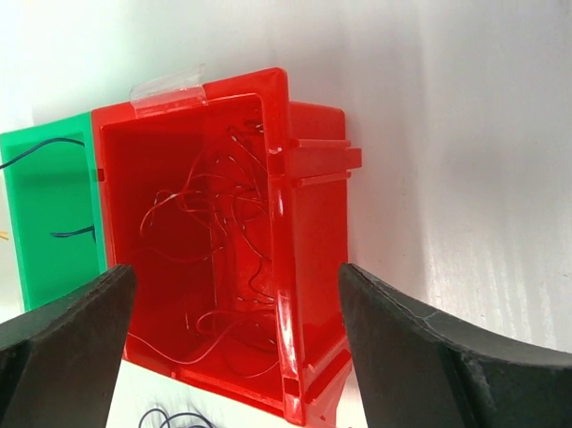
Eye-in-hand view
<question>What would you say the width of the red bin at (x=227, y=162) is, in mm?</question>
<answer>About 130 millimeters</answer>
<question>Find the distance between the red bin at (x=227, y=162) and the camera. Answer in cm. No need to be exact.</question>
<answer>About 26 centimeters</answer>
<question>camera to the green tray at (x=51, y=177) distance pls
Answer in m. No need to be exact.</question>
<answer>About 0.30 meters</answer>
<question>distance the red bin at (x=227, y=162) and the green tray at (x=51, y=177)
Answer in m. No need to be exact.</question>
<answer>About 0.14 meters</answer>
